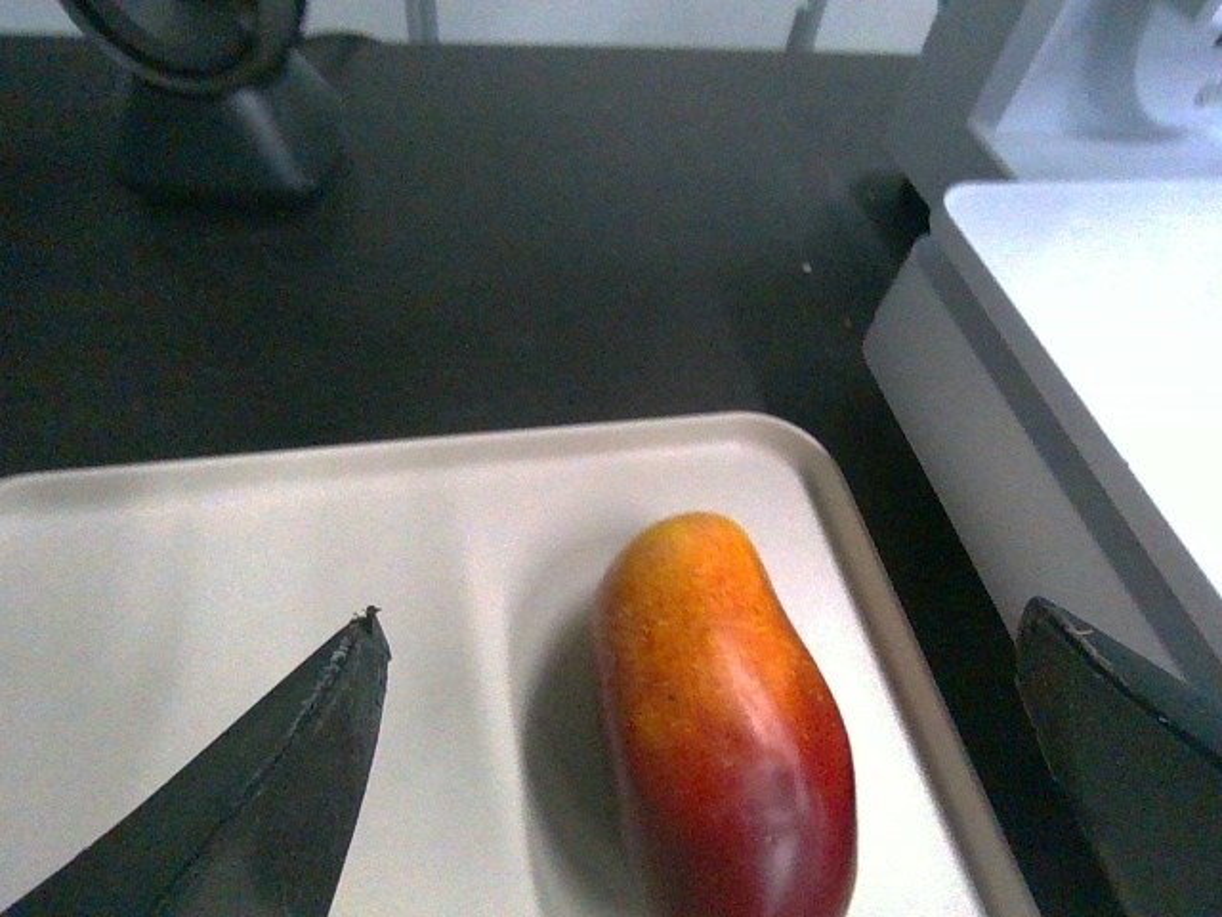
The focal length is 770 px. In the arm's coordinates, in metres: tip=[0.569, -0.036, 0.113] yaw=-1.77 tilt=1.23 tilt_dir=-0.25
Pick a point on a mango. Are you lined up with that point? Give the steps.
Mango: pixel (726, 717)
Going straight down, the gripper lands at: (622, 844)
Gap right in the picture ~ 0.022 m
Gap up in the picture ~ 0.023 m
Picture right, in the arm's axes = (cos(yaw), sin(yaw)) = (cos(-1.77), sin(-1.77)) = (-0.198, -0.980)
Picture up, in the arm's axes = (-sin(yaw), cos(yaw)) = (0.980, -0.198)
Move = gap right * picture right + gap up * picture up = 0.022 * (-0.198, -0.980) + 0.023 * (0.980, -0.198) = (0.018, -0.026) m
Goal = tip + move = (0.569, -0.036) + (0.018, -0.026) = (0.587, -0.062) m
Distance to move = sqrt(0.018**2 + (-0.026)**2) = 0.032 m
Lined up (within 0.02 m)? 0.032 >= 0.02, so no
